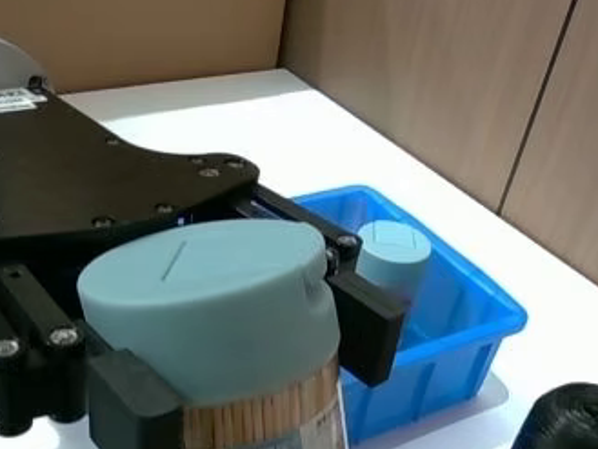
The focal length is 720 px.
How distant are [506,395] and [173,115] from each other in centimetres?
46.6

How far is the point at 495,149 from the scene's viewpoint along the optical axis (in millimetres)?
693

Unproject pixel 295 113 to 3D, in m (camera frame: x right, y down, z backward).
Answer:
(-0.006, -0.125, -0.832)

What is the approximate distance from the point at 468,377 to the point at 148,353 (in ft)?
1.235

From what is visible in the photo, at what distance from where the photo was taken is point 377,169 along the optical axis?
2.446 ft

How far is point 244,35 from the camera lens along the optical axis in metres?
0.887

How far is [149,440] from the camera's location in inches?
4.24

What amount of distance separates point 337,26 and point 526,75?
266mm

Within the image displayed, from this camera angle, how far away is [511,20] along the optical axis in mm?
650

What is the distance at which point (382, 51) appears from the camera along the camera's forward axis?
790mm

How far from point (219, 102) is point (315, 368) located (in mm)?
722

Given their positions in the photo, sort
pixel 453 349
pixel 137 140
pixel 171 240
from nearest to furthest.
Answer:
pixel 171 240 < pixel 453 349 < pixel 137 140

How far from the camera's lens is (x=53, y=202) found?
0.515 ft

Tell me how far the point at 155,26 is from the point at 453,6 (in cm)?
32.6

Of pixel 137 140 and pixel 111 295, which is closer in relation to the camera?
pixel 111 295

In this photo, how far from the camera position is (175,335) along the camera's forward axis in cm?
11.8

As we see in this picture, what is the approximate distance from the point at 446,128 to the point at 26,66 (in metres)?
0.566

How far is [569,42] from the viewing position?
1.998 ft

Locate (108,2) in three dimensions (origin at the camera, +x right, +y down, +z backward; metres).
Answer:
(-0.203, -0.234, -0.769)

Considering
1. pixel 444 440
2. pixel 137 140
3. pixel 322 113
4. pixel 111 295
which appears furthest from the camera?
pixel 322 113

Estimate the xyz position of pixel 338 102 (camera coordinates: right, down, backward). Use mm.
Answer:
(46, -143, -870)

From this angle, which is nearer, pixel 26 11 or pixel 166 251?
pixel 166 251
